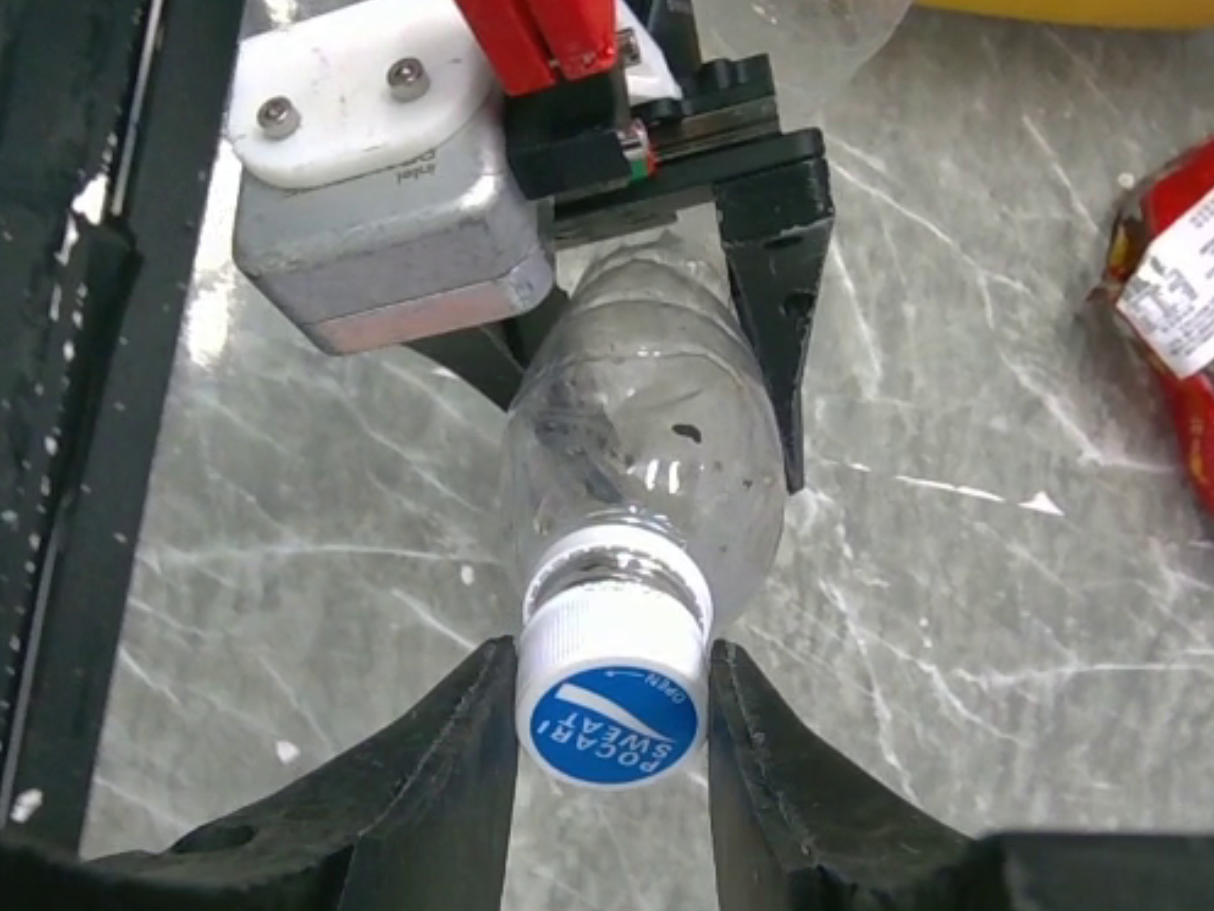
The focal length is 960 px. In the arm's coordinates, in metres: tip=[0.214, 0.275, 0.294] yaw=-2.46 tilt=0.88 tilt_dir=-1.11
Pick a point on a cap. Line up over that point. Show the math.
Cap: pixel (614, 650)
Where the gripper would land: (611, 665)
Offset right in the picture ≈ -0.003 m
Offset up in the picture ≈ 0.005 m
Picture right, in the arm's axes = (cos(yaw), sin(yaw)) = (cos(-2.46), sin(-2.46)) = (-0.777, -0.630)
Picture up, in the arm's axes = (-sin(yaw), cos(yaw)) = (0.630, -0.777)
Move = offset right · picture right + offset up · picture up = -0.003 · (-0.777, -0.630) + 0.005 · (0.630, -0.777) = (0.005, -0.002) m
Goal = tip + move = (0.214, 0.275) + (0.005, -0.002) = (0.219, 0.273) m
Distance to move = √(0.005² + (-0.002)²) = 0.005 m
Lined up already (within 0.02 m)? 0.005 < 0.02, so yes
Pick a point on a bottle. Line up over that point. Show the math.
Bottle: pixel (641, 443)
Where the gripper would land: (611, 665)
Offset right in the picture ≈ 0.010 m
Offset up in the picture ≈ 0.037 m
Picture right, in the arm's axes = (cos(yaw), sin(yaw)) = (cos(-2.46), sin(-2.46)) = (-0.777, -0.630)
Picture up, in the arm's axes = (-sin(yaw), cos(yaw)) = (0.630, -0.777)
Move = offset right · picture right + offset up · picture up = 0.010 · (-0.777, -0.630) + 0.037 · (0.630, -0.777) = (0.016, -0.035) m
Goal = tip + move = (0.214, 0.275) + (0.016, -0.035) = (0.230, 0.240) m
Distance to move = √(0.016² + (-0.035)²) = 0.038 m
Lined up already (within 0.02 m)? 0.038 ≥ 0.02, so no
